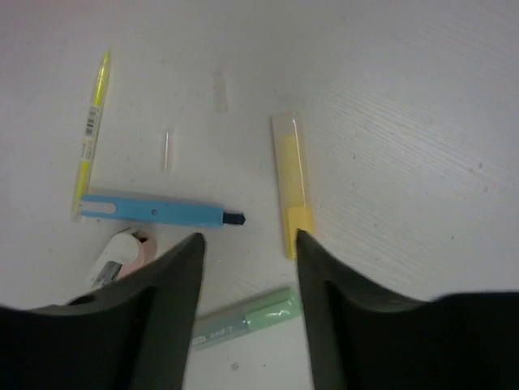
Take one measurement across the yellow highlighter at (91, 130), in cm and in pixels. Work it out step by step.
True size ≈ 14.6 cm
Edge pixels: (75, 219), (106, 51)
Size in the image = √((106 − 75)² + (219 − 51)²) = 171 px
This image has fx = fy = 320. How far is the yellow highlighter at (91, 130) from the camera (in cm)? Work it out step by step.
Distance from the camera = focal length × true size ÷ size in the image = 320 × 14.6 ÷ 171 = 27.3 cm
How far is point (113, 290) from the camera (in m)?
0.082
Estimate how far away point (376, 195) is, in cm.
25.3
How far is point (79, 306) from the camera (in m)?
0.068
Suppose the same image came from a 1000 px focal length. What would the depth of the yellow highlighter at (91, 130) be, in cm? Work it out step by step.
Distance from the camera = focal length × true size ÷ size in the image = 1000 × 14.6 ÷ 171 = 85.4 cm
